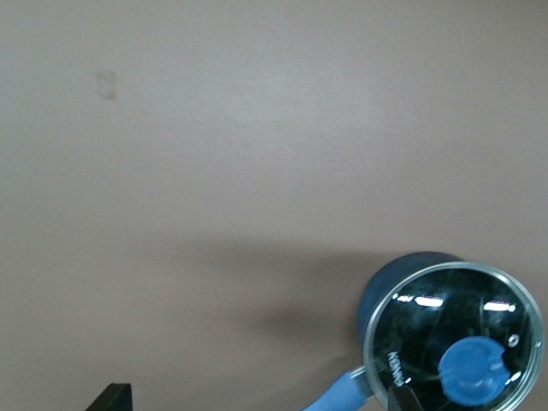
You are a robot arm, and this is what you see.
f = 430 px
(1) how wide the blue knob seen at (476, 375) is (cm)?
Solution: 5.5 centimetres
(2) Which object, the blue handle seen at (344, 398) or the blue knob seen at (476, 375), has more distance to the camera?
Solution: the blue handle
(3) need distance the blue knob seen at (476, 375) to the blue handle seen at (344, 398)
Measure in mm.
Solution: 126 millimetres
